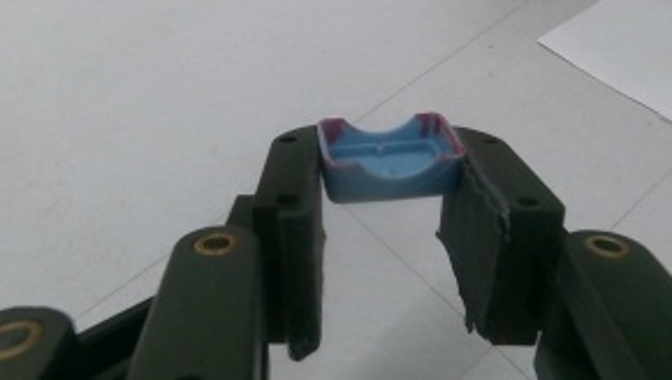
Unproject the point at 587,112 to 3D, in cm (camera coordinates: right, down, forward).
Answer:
(9.1, -2.8, 18.1)

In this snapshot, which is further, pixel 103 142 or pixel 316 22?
pixel 316 22

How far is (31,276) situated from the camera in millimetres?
172

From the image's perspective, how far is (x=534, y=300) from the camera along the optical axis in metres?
0.081

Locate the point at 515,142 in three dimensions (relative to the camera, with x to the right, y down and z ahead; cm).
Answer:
(6.4, -1.7, 17.7)

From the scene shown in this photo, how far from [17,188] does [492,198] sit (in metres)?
0.189

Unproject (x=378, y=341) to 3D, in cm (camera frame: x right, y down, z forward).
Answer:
(1.2, 4.4, 14.2)

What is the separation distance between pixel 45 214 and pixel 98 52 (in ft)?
0.302

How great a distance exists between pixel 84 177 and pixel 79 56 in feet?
0.256

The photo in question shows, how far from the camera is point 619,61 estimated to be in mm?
193

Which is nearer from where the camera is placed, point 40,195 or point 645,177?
point 645,177

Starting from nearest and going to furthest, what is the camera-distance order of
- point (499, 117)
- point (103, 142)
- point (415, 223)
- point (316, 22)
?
point (415, 223) < point (499, 117) < point (103, 142) < point (316, 22)

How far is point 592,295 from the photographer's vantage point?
0.064 m

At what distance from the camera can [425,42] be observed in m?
0.215

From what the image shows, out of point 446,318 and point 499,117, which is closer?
point 446,318

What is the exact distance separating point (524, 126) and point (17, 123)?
8.21 inches

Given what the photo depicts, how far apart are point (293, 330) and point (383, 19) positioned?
0.178 meters

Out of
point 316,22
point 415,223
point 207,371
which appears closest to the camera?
point 207,371

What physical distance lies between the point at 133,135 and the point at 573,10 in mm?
191

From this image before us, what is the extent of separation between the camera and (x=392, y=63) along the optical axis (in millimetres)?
210

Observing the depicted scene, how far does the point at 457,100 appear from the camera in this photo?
0.193m

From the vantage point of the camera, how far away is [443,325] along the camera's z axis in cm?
14.2

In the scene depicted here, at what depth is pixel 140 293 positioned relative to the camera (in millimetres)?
163
